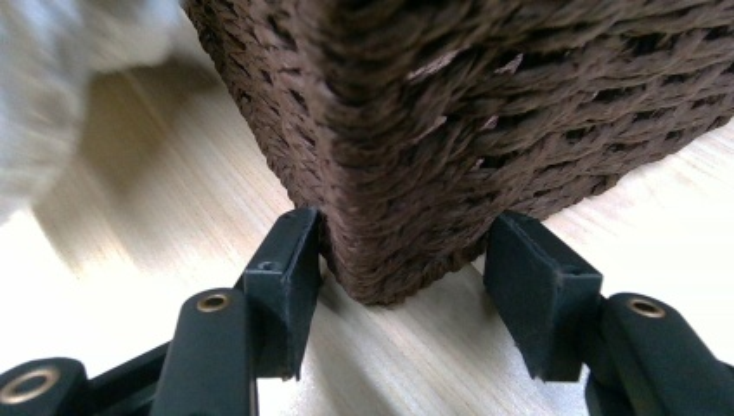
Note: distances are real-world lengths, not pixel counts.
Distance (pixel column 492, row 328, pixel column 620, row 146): 2.2 in
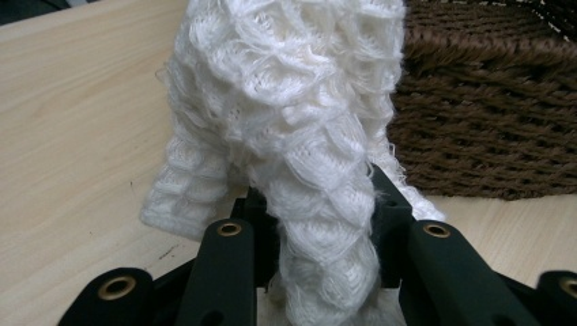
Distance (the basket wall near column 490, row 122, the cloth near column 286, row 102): 4.8 in
